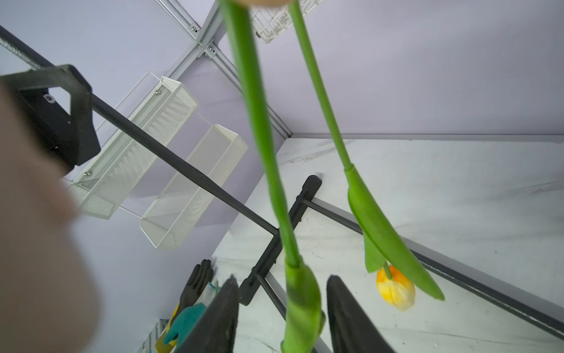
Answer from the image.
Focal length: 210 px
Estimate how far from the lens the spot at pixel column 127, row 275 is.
61 cm

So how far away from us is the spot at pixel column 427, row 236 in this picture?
30 cm

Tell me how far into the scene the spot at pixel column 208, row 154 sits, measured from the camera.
62 cm

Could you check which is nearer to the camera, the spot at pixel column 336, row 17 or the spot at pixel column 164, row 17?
The spot at pixel column 336, row 17

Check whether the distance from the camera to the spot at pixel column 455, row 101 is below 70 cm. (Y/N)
Y

